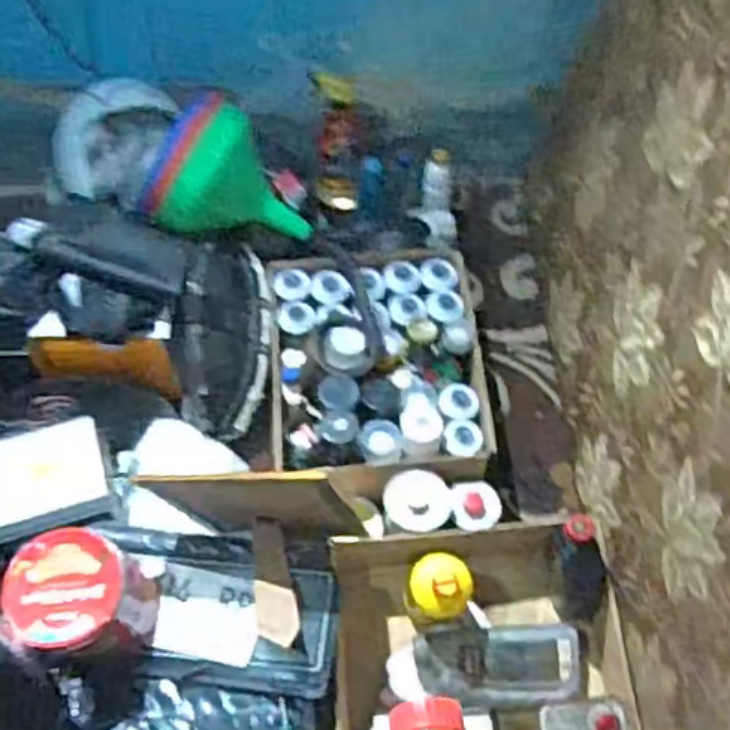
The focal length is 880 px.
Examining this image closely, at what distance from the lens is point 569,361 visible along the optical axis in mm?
1445

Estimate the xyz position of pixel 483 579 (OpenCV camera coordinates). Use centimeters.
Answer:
(19.7, 35.4, 144.2)

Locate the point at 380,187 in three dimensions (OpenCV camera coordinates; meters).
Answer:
(0.031, -0.339, 1.686)

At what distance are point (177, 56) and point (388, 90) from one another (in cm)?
41.5

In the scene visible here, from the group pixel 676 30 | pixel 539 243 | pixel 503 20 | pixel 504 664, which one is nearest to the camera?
pixel 676 30

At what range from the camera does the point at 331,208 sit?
5.673 ft

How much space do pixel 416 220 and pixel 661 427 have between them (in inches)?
27.90

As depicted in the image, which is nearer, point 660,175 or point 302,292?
point 660,175

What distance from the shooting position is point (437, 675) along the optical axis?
4.266 feet

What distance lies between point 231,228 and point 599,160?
0.608 m

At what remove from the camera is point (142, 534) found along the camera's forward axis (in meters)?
1.277

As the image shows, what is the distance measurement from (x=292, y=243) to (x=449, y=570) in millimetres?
634

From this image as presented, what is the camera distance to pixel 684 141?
107.8 cm

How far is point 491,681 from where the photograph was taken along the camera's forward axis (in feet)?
4.272

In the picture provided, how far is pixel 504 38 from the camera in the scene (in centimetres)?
147.3

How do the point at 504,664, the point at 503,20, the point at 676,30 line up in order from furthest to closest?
the point at 503,20
the point at 504,664
the point at 676,30

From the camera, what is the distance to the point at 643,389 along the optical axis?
3.903ft

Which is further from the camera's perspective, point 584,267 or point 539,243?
point 539,243

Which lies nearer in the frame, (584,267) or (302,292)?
(584,267)

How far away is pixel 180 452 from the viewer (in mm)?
1497

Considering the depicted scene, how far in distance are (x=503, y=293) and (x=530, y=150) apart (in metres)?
0.282

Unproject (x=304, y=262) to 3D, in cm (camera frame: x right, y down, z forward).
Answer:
(-10.4, -17.8, 153.7)

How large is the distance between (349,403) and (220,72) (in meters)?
0.735
